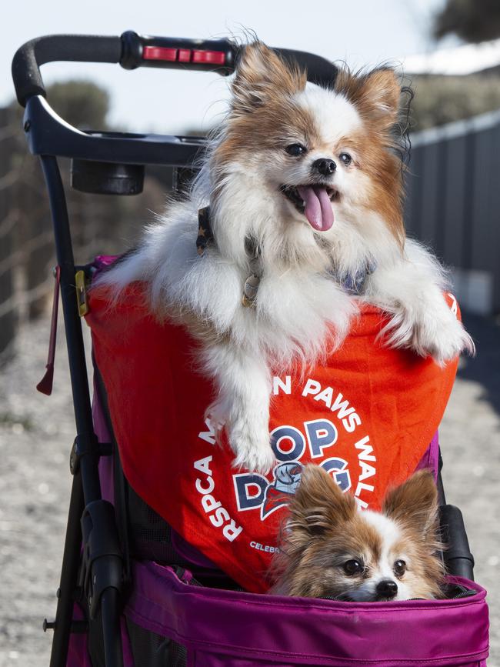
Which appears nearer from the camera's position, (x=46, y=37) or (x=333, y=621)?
(x=333, y=621)

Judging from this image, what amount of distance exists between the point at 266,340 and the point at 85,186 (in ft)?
2.66

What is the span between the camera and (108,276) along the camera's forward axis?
2.65 m

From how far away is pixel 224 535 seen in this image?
2.23m

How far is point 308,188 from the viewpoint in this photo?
2.50 meters

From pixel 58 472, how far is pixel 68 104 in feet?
31.2

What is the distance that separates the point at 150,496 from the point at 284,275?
0.66m

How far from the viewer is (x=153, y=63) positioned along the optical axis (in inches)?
117

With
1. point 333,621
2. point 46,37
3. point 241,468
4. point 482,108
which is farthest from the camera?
point 482,108

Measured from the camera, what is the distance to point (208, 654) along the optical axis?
1950 mm

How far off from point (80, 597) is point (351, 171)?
4.45 ft

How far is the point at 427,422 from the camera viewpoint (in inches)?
94.7

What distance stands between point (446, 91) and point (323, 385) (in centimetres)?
1944

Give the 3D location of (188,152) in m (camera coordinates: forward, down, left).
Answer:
(2.85, -0.53, 0.18)

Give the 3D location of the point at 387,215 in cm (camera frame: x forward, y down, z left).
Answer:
(258, -31, -36)

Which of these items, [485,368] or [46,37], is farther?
[485,368]

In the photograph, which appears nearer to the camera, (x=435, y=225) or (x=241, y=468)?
(x=241, y=468)

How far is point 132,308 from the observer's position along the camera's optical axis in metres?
2.38

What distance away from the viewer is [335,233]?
2.55 meters

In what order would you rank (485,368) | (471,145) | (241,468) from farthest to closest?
(471,145), (485,368), (241,468)

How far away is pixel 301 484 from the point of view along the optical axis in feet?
7.09

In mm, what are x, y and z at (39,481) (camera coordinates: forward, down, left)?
(5520, 840, 1196)

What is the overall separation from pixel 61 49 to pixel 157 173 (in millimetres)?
13544
